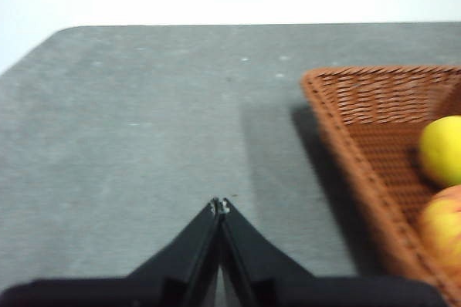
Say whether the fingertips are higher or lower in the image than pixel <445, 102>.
lower
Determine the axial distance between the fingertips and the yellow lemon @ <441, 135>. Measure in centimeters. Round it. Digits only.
15
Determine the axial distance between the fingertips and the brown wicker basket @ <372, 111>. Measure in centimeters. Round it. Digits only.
26
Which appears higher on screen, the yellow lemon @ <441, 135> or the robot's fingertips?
the yellow lemon @ <441, 135>
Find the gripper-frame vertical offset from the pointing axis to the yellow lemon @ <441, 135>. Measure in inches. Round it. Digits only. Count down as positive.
1
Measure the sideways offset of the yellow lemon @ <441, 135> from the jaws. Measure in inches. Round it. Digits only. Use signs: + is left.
-7
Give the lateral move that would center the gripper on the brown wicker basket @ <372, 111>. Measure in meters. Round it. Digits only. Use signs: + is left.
-0.17
